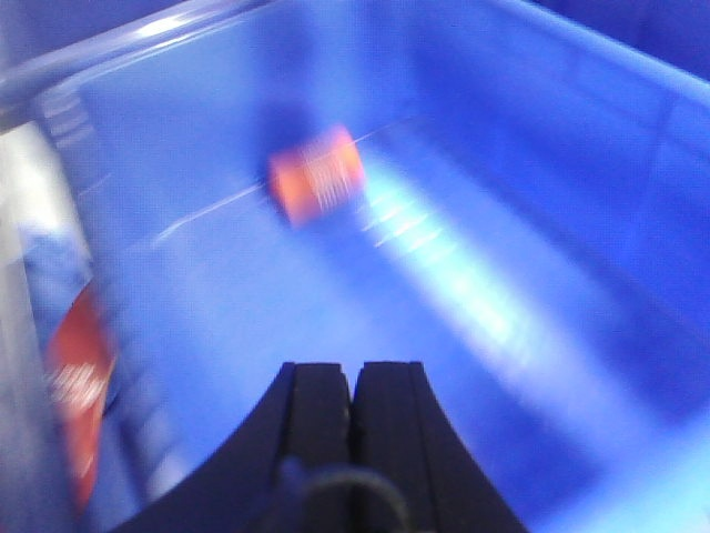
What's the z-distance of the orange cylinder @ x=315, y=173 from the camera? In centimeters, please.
48.4
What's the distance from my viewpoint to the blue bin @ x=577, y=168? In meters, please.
0.395
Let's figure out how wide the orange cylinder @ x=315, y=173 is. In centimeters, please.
9.1
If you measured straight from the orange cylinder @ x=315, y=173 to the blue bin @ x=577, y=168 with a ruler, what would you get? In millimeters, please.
213
